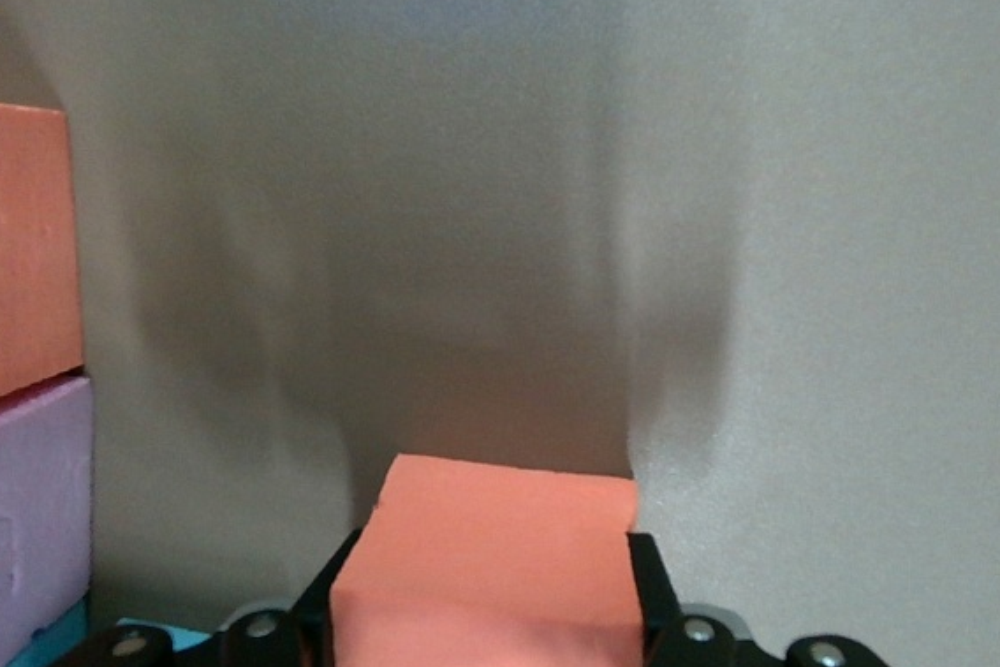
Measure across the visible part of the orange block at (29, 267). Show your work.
Physical span ≈ 6.2 cm
Endpoints: (29, 108), (29, 384)
Span in the image = 384 - 108 = 276 px
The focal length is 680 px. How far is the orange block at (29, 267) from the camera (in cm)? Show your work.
Depth = focal length × physical span / span in the image = 680 × 6.2 / 276 = 15.3 cm
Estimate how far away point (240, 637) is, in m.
0.11
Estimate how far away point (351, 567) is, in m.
0.12
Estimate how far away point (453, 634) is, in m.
0.12
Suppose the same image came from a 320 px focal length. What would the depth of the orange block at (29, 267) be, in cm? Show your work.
Depth = focal length × physical span / span in the image = 320 × 6.2 / 276 = 7.2 cm
